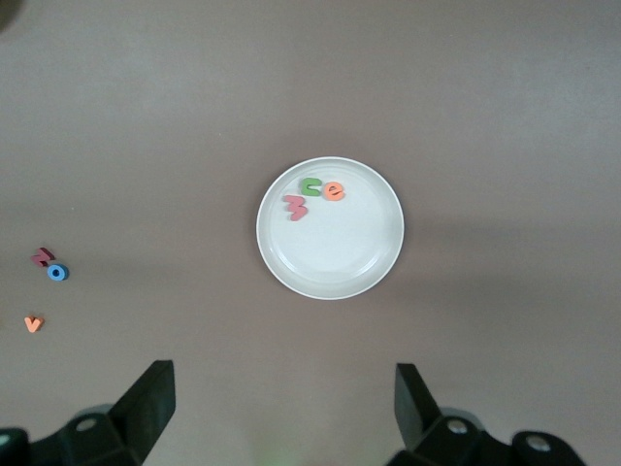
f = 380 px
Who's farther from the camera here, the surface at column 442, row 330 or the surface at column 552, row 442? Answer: The surface at column 442, row 330
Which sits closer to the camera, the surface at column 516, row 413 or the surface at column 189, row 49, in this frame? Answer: The surface at column 189, row 49
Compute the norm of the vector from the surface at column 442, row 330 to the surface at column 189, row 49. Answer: 0.529 m
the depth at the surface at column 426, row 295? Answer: 0.554 m
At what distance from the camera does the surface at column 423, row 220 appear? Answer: 0.526 m
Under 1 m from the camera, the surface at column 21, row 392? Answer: Yes
